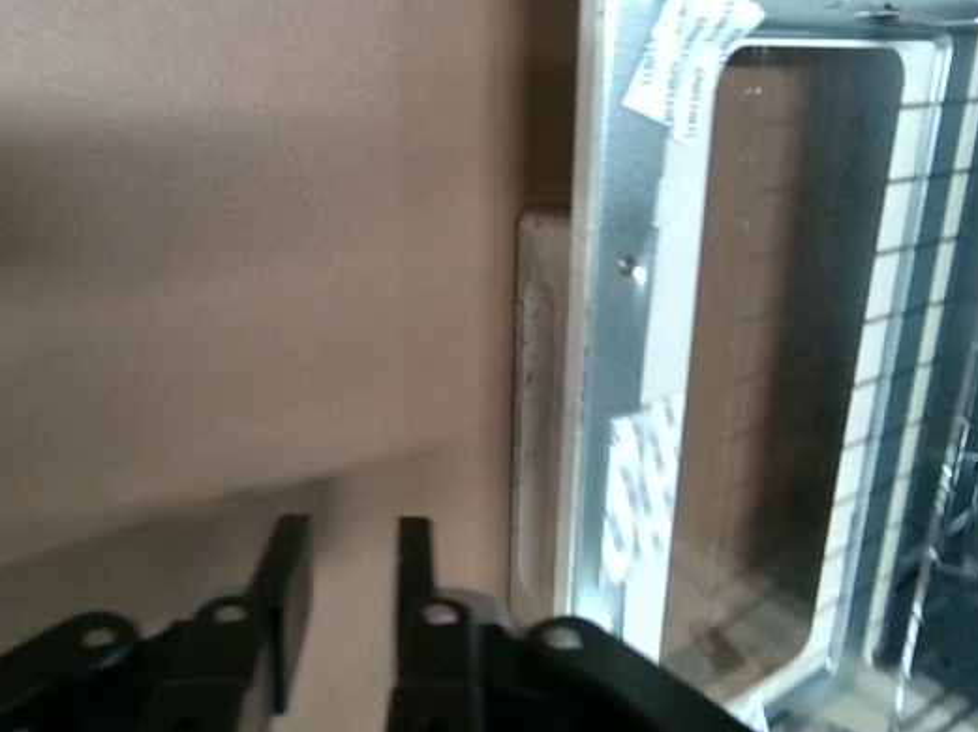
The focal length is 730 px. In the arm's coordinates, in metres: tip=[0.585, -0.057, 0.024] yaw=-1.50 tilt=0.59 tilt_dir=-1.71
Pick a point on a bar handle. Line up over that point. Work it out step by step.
Bar handle: at (539, 410)
Where the gripper would land: (305, 488)
Error right in the image ≈ 0.067 m
Error up in the image ≈ 0.008 m
Image right, in the arm's axes = (cos(yaw), sin(yaw)) = (cos(-1.50), sin(-1.50)) = (0.071, -0.997)
Image up, in the arm's axes = (-sin(yaw), cos(yaw)) = (0.997, 0.071)
Move = error right · image right + error up · image up = 0.067 · (0.071, -0.997) + 0.008 · (0.997, 0.071) = (0.013, -0.066) m
Target = tip + move = (0.585, -0.057) + (0.013, -0.066) = (0.598, -0.123) m
Length of the move = √(0.013² + (-0.066)²) = 0.067 m
Lined up to begin with (within 0.02 m)? 0.067 ≥ 0.02, so no
